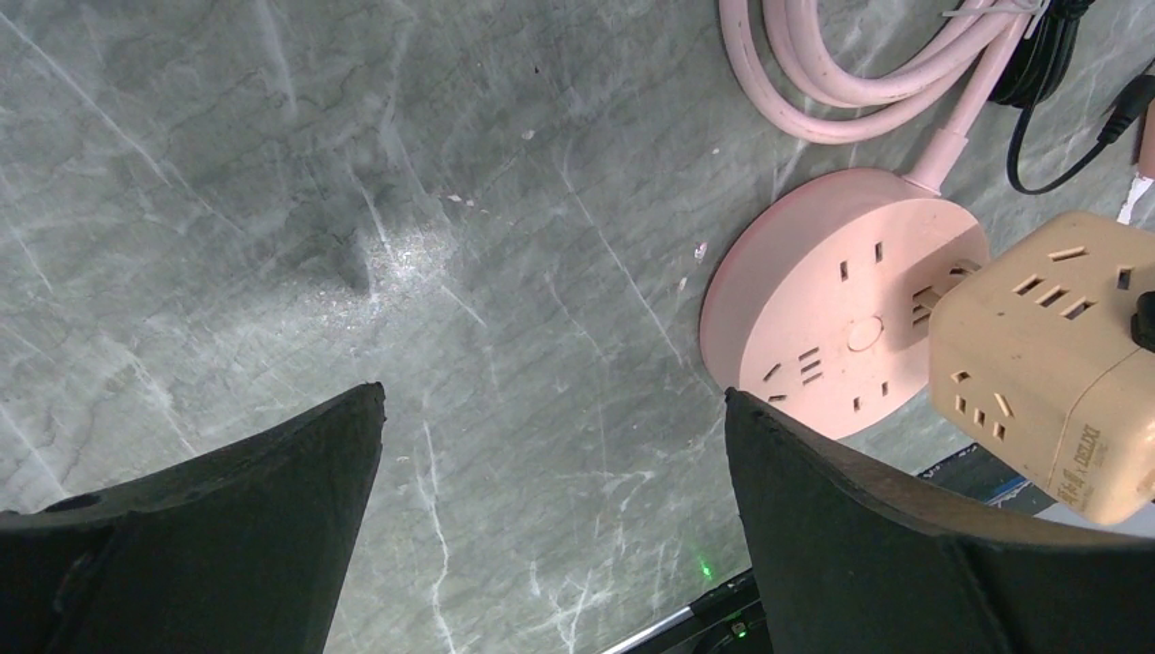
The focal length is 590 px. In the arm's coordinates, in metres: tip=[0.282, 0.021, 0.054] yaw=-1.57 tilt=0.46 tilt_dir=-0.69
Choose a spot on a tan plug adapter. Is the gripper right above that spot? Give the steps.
Tan plug adapter: pixel (1041, 367)
Going straight down, the gripper lands at: (512, 310)
Offset right in the picture ≈ 0.116 m
Offset up in the picture ≈ 0.012 m (measured in the arm's xy plane; from this camera angle, the point appears below the landing spot)
Picture right, in the arm's axes = (cos(yaw), sin(yaw)) = (cos(-1.57), sin(-1.57)) = (0.001, -1.000)
Picture up, in the arm's axes = (-sin(yaw), cos(yaw)) = (1.000, 0.001)
Move = offset right · picture right + offset up · picture up = 0.116 · (0.001, -1.000) + 0.012 · (1.000, 0.001) = (0.012, -0.116) m
New position = tip + move = (0.282, 0.021) + (0.012, -0.116) = (0.294, -0.095) m
Length of the move = √(0.012² + (-0.116)²) = 0.117 m
Lined up (within 0.02 m)? 0.117 ≥ 0.02, so no
